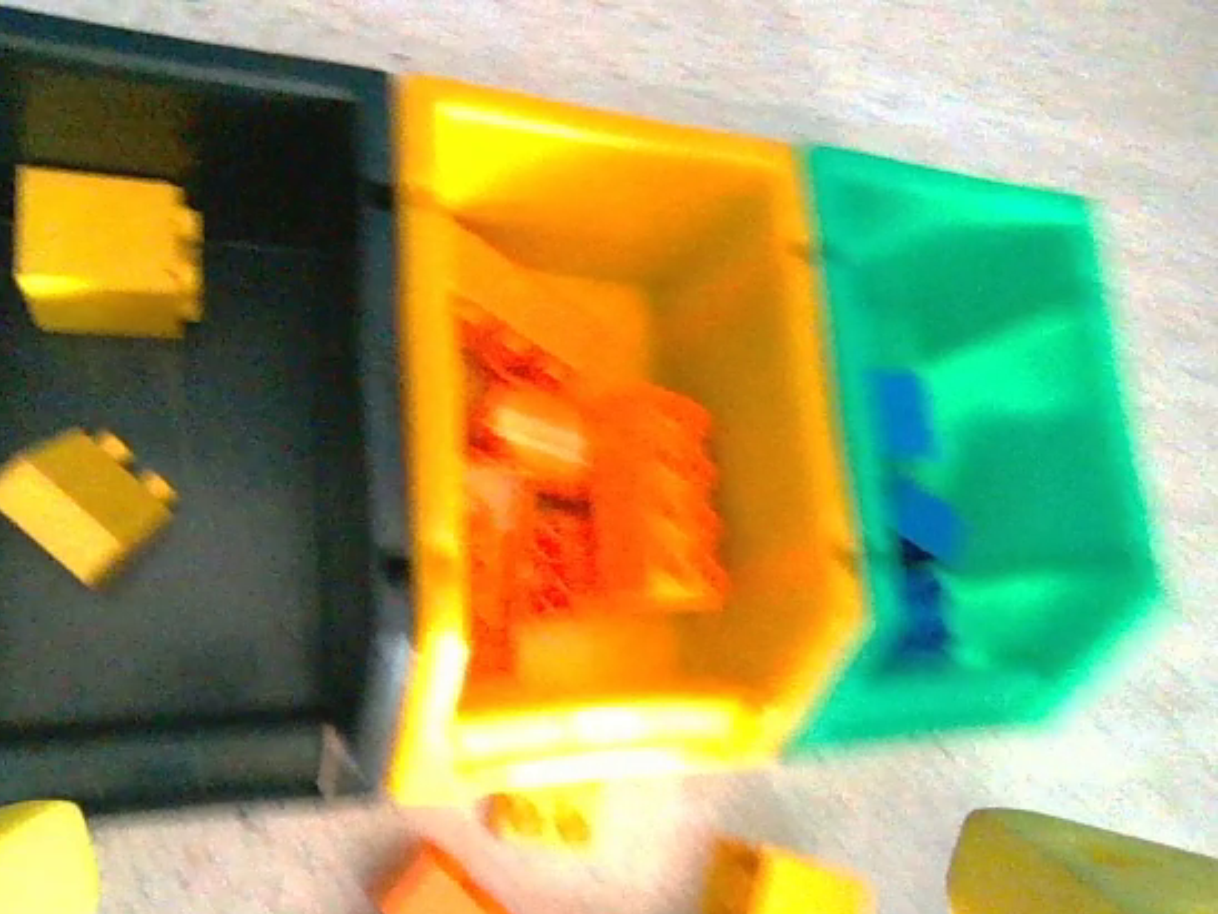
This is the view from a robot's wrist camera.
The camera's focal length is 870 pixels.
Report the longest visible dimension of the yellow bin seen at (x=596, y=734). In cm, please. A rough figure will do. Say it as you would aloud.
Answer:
Eighteen centimetres.
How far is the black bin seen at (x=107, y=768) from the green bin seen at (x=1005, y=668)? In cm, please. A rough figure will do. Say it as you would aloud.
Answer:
Twenty-eight centimetres.
